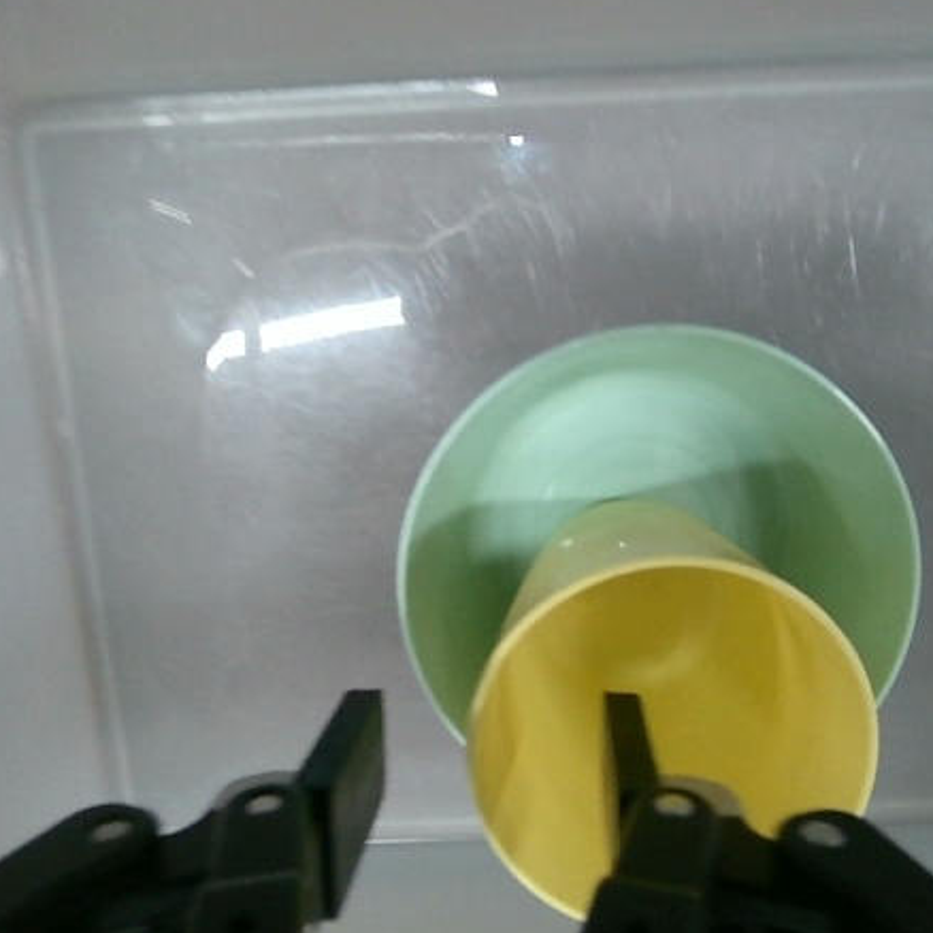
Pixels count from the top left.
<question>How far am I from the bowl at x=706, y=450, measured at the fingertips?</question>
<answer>around 0.108 m</answer>
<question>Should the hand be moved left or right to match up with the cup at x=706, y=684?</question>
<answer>right</answer>
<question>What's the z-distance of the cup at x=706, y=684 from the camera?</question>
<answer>around 0.219 m</answer>
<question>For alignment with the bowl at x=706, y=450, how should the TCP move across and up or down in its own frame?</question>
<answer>right by 0.056 m / up by 0.058 m</answer>
